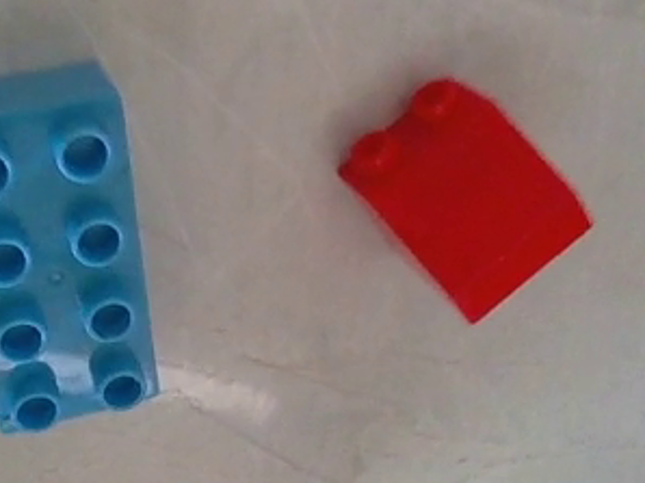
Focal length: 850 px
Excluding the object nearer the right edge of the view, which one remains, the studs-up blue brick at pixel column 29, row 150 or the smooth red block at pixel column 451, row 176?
the studs-up blue brick

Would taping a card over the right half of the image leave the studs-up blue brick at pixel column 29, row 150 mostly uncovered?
yes

